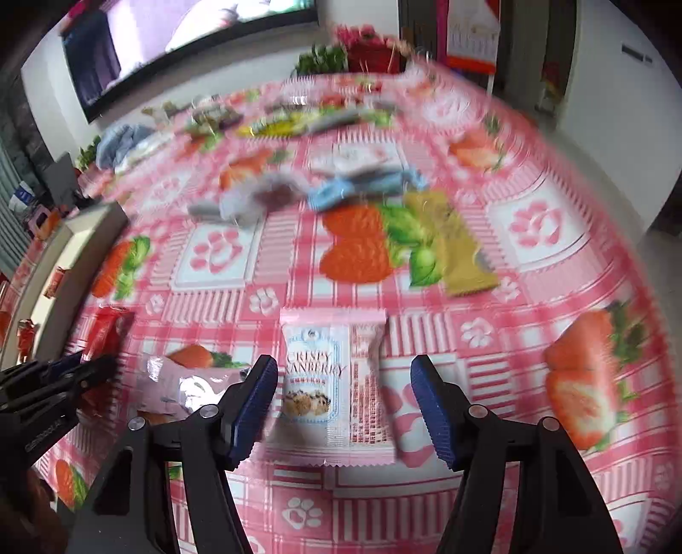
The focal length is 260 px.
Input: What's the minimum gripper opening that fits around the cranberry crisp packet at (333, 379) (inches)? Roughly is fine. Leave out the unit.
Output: 2
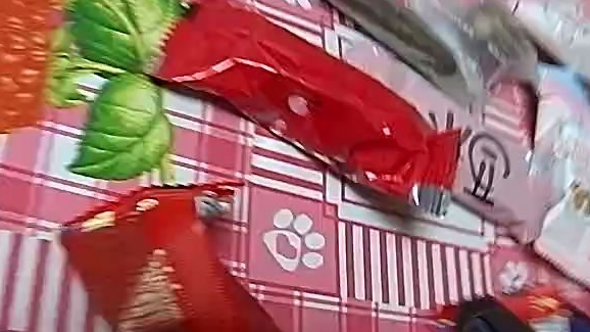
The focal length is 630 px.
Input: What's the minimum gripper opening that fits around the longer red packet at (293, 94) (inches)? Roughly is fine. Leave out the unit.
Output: 1
